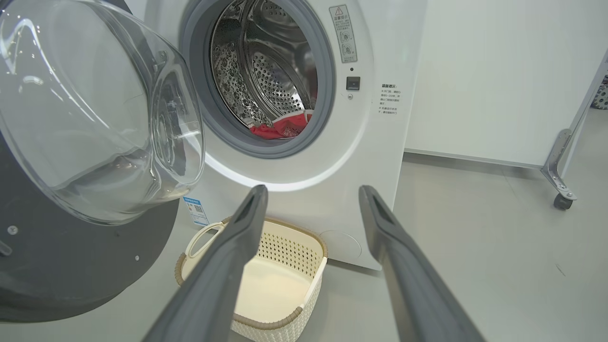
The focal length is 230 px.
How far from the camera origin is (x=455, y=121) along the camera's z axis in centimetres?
86.9

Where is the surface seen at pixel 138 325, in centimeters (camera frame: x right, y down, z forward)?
(-36.7, 30.8, 50.4)

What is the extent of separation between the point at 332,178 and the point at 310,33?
0.252 metres

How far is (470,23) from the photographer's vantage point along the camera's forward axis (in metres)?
0.706

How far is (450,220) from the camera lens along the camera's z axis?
743 mm

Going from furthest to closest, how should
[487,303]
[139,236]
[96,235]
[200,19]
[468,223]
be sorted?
[468,223]
[487,303]
[200,19]
[139,236]
[96,235]

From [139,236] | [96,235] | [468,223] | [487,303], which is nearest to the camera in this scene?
[96,235]

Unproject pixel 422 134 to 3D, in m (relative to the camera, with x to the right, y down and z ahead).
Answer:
(0.487, -0.221, 0.934)

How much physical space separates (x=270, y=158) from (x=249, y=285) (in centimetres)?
32.4

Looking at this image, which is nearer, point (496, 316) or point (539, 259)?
point (496, 316)

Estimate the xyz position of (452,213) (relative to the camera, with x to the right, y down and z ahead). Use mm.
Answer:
(503, 86, 766)

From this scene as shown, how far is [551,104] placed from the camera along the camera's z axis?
2.421 ft

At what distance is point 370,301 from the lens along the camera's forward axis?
532 millimetres

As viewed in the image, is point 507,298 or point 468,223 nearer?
point 507,298

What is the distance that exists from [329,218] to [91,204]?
409 millimetres

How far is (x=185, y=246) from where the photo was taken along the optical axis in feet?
2.281

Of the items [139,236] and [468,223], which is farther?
[468,223]

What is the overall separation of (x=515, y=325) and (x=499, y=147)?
672mm

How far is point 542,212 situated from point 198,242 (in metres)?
1.061

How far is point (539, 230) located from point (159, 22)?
1.124 meters

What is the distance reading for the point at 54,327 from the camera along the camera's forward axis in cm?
49.2

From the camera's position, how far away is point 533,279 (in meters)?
0.546

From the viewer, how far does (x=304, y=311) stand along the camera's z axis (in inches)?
16.39
